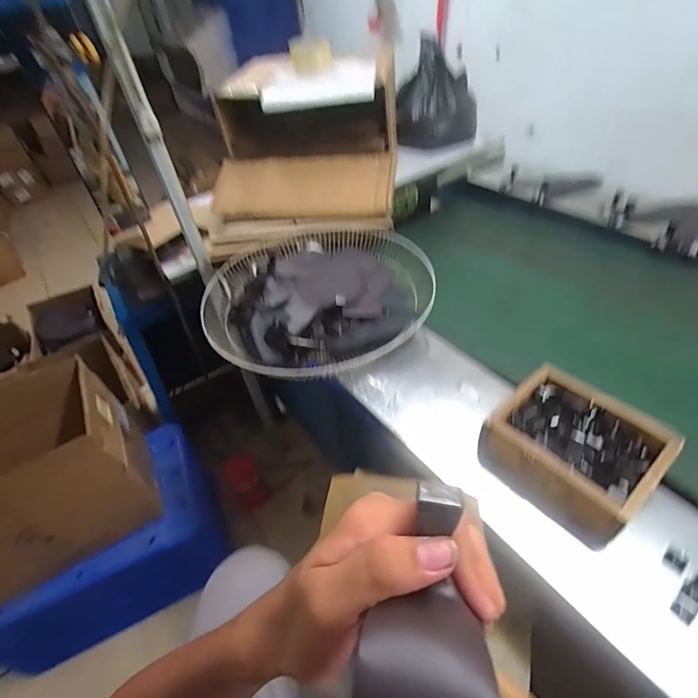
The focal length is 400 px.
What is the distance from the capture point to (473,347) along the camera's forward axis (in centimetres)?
84.6

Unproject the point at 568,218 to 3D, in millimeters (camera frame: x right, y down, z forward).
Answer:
(589, -350, 1064)

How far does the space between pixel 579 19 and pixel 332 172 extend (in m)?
1.426

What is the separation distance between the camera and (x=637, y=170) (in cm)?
163.8

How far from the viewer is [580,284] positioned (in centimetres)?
85.0

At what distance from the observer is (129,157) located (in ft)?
4.043

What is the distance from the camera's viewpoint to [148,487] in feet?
3.272

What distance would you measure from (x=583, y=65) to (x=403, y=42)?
97.1cm

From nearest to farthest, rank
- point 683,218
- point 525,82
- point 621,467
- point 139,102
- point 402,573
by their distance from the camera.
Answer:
point 402,573 → point 621,467 → point 139,102 → point 683,218 → point 525,82

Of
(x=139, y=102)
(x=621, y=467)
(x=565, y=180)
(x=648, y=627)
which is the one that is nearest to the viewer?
(x=648, y=627)

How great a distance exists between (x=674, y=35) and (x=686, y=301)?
1.283 metres

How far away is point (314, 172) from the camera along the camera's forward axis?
98.0cm

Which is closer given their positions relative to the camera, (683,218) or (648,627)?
(648,627)

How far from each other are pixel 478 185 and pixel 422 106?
32.0 centimetres

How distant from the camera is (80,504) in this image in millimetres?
890

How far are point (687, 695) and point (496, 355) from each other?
1.827ft

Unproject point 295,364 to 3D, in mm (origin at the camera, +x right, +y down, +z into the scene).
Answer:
(-87, 25, 643)

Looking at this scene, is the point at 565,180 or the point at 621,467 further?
the point at 565,180

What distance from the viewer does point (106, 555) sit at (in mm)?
992

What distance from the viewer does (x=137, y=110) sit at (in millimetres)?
690

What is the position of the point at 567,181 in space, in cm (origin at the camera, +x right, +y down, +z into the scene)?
(56.1, -42.9, 101.8)

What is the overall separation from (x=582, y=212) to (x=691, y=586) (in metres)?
0.878

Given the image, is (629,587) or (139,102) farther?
(139,102)
